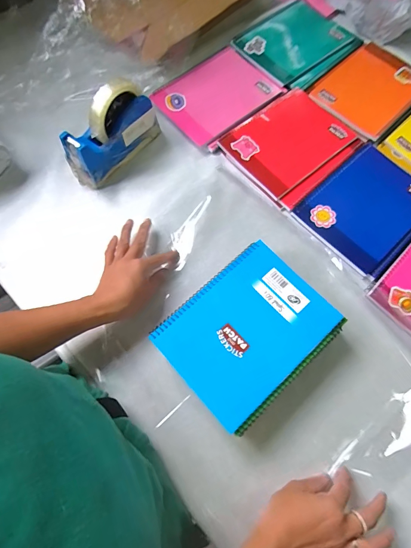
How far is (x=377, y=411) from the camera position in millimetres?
441

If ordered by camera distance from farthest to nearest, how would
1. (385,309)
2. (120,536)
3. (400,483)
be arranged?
(385,309)
(400,483)
(120,536)

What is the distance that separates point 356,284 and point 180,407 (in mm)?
307

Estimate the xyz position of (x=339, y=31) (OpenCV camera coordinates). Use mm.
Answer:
(266, -483, 662)

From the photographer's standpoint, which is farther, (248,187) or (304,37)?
(304,37)

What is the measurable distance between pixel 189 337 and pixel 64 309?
15.5 cm

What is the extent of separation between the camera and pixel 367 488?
0.405 m

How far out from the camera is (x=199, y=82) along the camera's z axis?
2.031 feet

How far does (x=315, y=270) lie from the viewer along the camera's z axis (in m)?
0.514

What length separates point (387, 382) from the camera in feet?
1.486

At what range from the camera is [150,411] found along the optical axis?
0.438 m

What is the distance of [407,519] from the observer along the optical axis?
0.396 meters

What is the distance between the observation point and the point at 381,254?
506 mm

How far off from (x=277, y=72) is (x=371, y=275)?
44.6 cm

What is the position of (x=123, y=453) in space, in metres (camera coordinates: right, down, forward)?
(-0.072, 0.159, 0.299)

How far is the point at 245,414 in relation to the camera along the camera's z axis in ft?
1.262

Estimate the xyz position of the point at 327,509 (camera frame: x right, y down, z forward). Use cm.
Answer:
(12.4, 23.9, 34.6)

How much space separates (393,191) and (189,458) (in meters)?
0.501

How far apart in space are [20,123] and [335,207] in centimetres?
56.2

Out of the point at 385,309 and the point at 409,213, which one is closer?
the point at 385,309

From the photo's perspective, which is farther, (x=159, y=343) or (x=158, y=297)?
(x=158, y=297)

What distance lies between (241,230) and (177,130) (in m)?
0.220

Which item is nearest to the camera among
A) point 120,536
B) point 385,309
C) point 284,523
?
point 120,536
